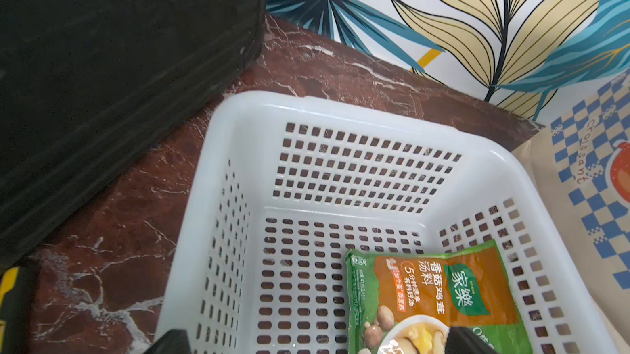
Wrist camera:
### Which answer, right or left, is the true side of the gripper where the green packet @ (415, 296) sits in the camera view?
right

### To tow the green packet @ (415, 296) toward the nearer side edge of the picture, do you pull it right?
yes

